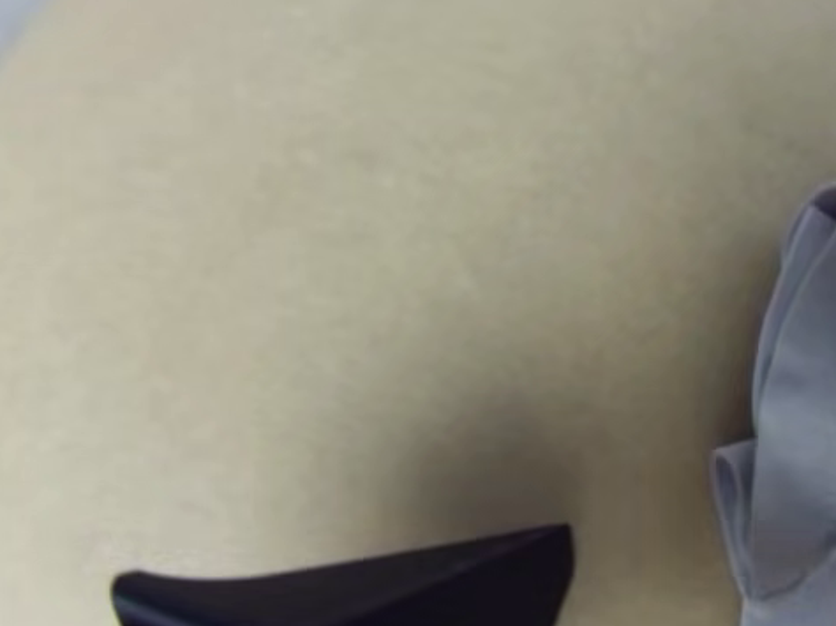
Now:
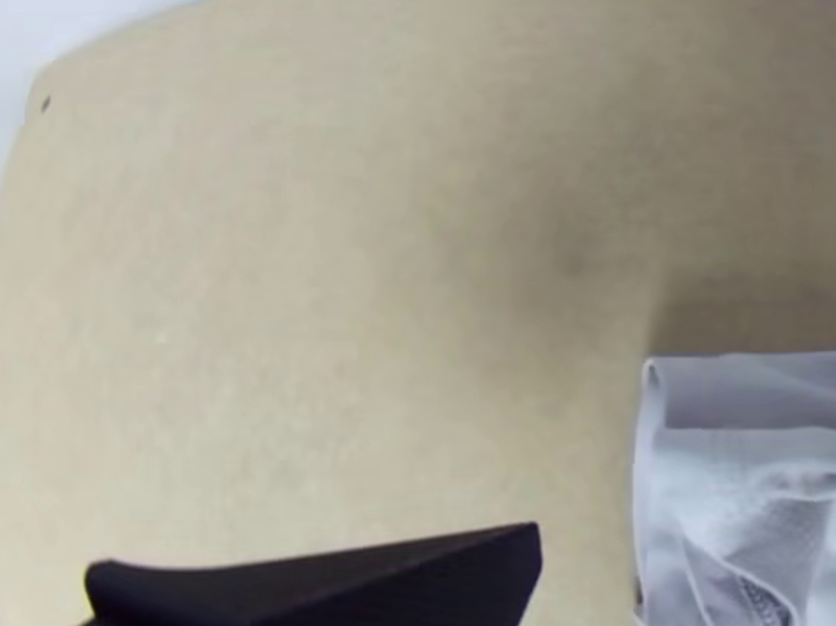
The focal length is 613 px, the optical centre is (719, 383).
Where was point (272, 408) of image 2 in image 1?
[387, 105]
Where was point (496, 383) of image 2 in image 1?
[642, 180]
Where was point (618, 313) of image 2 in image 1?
[775, 180]
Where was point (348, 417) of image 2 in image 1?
[469, 143]
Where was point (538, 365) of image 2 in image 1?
[689, 185]
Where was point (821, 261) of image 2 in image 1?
out of view
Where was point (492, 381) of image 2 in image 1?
[639, 177]
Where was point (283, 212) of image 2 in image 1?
out of view
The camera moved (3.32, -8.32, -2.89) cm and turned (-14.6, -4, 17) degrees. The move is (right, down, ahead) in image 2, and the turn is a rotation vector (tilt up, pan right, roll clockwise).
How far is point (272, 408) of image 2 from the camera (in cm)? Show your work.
Match in image 1: (387, 105)
Lens distortion: too large to triangulate
Estimated depth ≈ 14.5 cm
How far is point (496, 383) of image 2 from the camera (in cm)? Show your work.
Match in image 1: (642, 180)
Lens distortion: too large to triangulate
Estimated depth ≈ 16.6 cm
